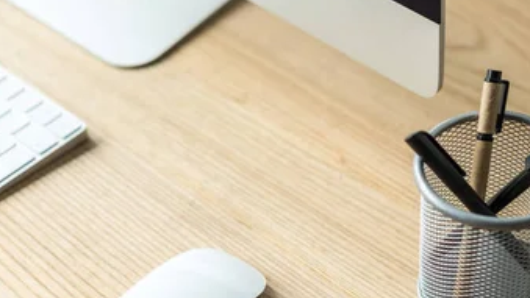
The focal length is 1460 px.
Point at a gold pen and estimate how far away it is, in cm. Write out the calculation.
Location: (488, 127)
Edges: (477, 194), (497, 70)
Size in the image = sqrt((497 - 477)^2 + (194 - 70)^2) = 126 px
True size: about 6.8 cm
Distance = focal length * true size / size in the image = 1460 * 6.8 / 126 = 78.8 cm
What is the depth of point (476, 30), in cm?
104.1
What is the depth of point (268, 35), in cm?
103.1
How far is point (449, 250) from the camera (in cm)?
80.9
